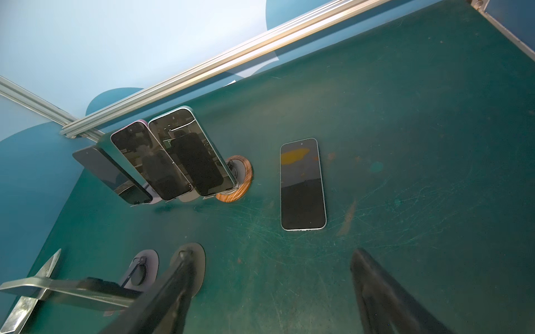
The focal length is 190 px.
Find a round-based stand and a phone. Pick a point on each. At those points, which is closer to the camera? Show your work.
Round-based stand: pixel (238, 161), depth: about 38.7 cm
Phone: pixel (303, 215), depth: about 28.9 cm
Compare the depths: 28.9 < 38.7
Closer: phone
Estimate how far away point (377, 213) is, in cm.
25.6
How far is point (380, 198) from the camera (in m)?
0.263
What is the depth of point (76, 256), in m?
0.463
